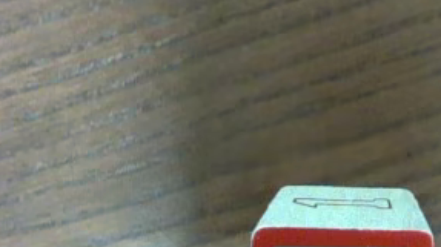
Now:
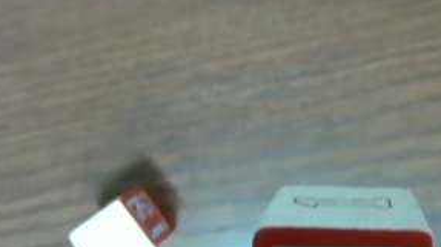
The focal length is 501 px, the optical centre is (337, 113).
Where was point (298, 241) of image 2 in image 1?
moved
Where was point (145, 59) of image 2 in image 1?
out of view
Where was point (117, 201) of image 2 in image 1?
out of view
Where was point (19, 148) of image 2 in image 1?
out of view
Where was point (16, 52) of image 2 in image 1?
out of view
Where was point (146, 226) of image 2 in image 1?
out of view
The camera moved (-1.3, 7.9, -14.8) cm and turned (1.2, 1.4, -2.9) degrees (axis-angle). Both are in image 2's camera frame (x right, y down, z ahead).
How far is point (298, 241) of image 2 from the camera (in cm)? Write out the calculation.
In image 1: it moved, so can't triangulate
Estimated depth ≈ 8.7 cm
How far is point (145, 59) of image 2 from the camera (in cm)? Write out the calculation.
In image 1: out of view, so can't triangulate
Estimated depth ≈ 26.2 cm
